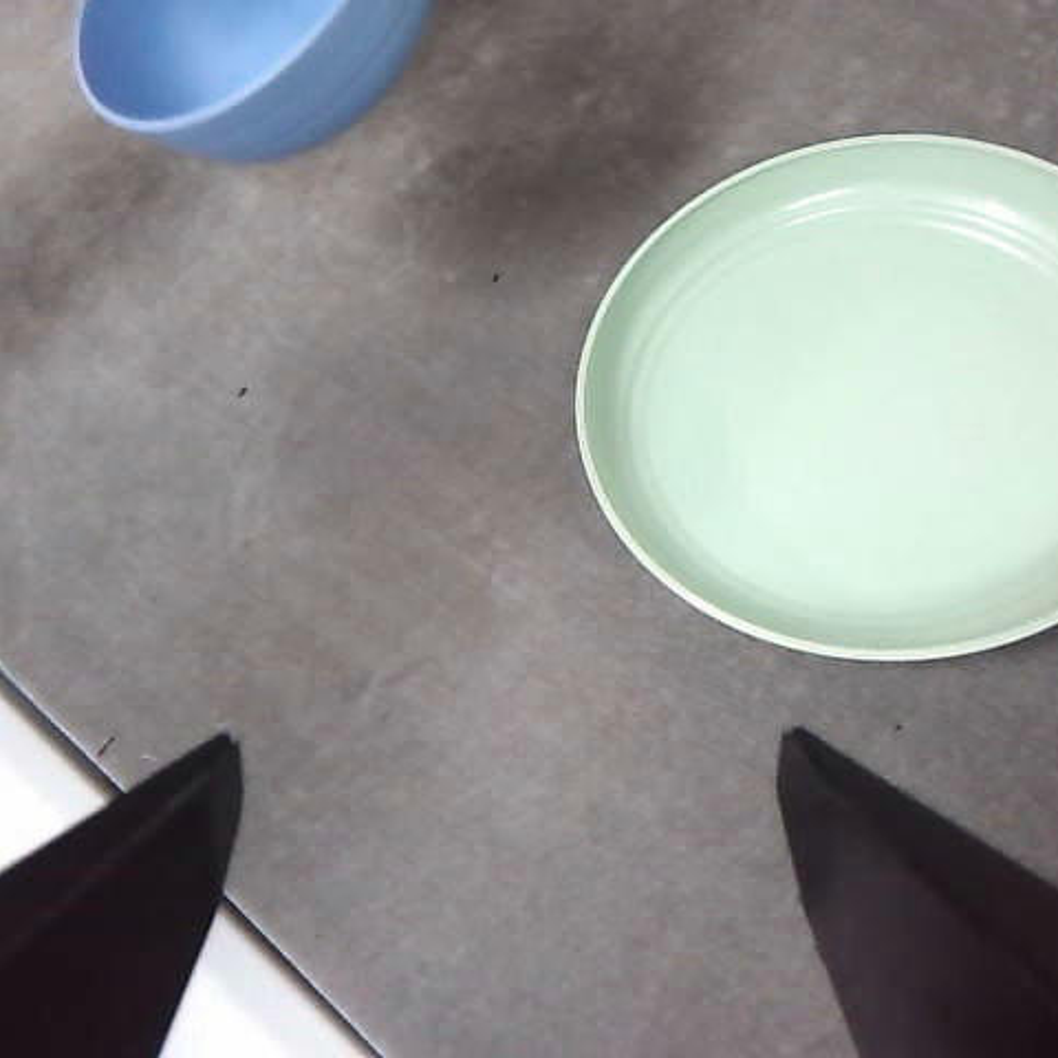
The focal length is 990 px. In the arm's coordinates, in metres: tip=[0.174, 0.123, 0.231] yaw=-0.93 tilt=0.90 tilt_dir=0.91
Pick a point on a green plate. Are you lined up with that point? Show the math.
Green plate: at (884, 397)
Where the gripper would land if lowered straight down: (721, 936)
Error right in the image ≈ 0.074 m
Error up in the image ≈ 0.174 m
Image right, in the arm's axes = (cos(yaw), sin(yaw)) = (cos(-0.93), sin(-0.93)) = (0.598, -0.802)
Image up, in the arm's axes = (-sin(yaw), cos(yaw)) = (0.802, 0.598)
Move = error right × image right + error up × image up = 0.074 × (0.598, -0.802) + 0.174 × (0.802, 0.598) = (0.184, 0.045) m
Goal = tip + move = (0.174, 0.123) + (0.184, 0.045) = (0.358, 0.168) m
Length of the move = √(0.184² + 0.045²) = 0.189 m
Lined up (within 0.02 m)? 0.189 ≥ 0.02, so no
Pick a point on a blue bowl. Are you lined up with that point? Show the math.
Blue bowl: at (214, 78)
Where the gripper would land if lowered straight down: (721, 936)
Error right in the image ≈ -0.147 m
Error up in the image ≈ 0.287 m
Image right, in the arm's axes = (cos(yaw), sin(yaw)) = (cos(-0.93), sin(-0.93)) = (0.598, -0.802)
Image up, in the arm's axes = (-sin(yaw), cos(yaw)) = (0.802, 0.598)
Move = error right × image right + error up × image up = -0.147 × (0.598, -0.802) + 0.287 × (0.802, 0.598) = (0.142, 0.290) m
Goal = tip + move = (0.174, 0.123) + (0.142, 0.290) = (0.316, 0.413) m
Length of the move = √(0.142² + 0.290²) = 0.323 m
Lined up (within 0.02 m)? 0.323 ≥ 0.02, so no
